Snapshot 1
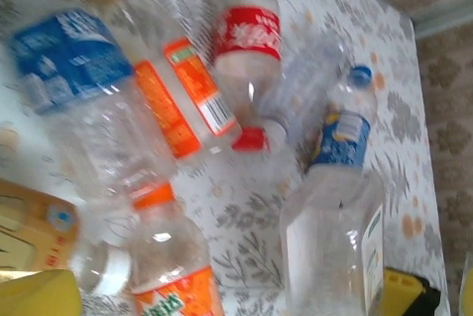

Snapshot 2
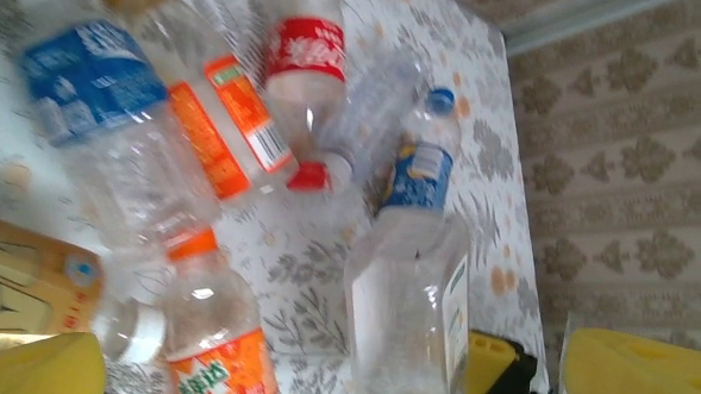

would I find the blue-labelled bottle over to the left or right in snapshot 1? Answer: Left.
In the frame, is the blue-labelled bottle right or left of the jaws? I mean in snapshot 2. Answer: Left.
